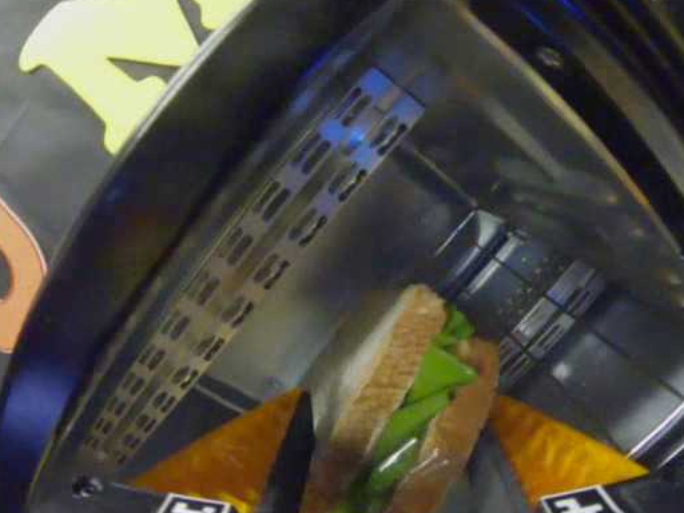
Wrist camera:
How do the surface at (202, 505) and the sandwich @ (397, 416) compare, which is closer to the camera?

The surface at (202, 505).

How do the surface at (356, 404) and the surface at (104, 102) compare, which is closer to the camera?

The surface at (356, 404).

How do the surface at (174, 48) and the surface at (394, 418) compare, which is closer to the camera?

The surface at (394, 418).

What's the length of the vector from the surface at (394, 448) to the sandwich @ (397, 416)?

1.1 centimeters.

